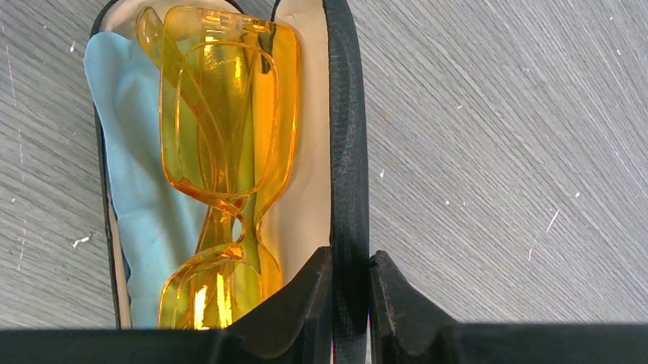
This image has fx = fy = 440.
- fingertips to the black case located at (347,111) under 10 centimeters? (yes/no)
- Yes
